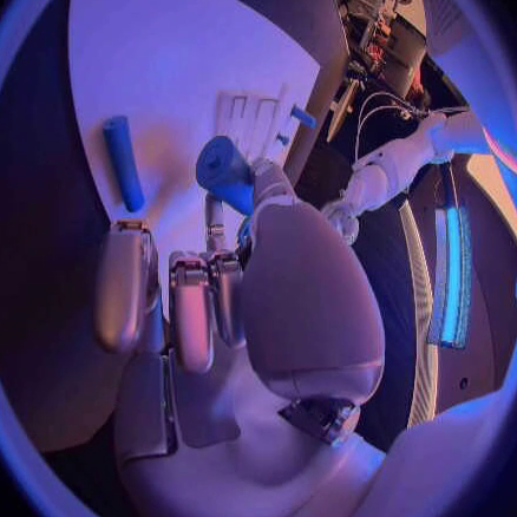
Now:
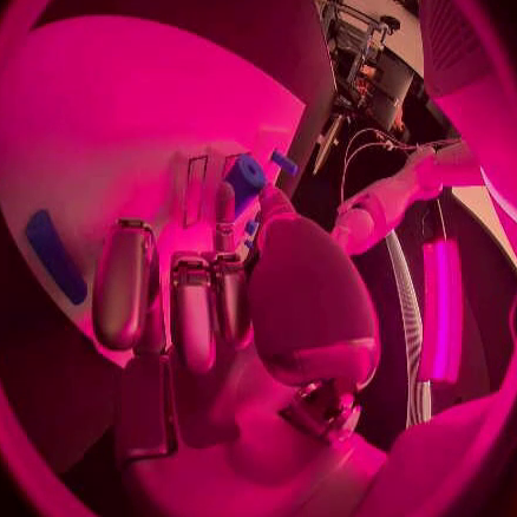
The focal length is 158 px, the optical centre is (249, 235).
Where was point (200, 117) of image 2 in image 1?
[239, 67]
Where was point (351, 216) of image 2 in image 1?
[365, 174]
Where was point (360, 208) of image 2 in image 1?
[374, 166]
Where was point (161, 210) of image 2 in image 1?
[205, 143]
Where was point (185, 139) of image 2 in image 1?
[228, 83]
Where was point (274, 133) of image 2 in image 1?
[293, 90]
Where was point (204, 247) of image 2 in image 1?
hidden
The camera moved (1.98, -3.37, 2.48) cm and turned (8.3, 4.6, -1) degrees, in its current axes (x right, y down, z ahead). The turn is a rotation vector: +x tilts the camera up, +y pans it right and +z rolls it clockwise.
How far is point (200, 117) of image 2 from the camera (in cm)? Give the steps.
Same point in image 1: (239, 67)
Lens distortion: too large to triangulate
Depth ≈ 10.0 cm
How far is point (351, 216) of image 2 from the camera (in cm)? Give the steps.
Same point in image 1: (365, 174)
Lens distortion: too large to triangulate
Depth ≈ 31.7 cm
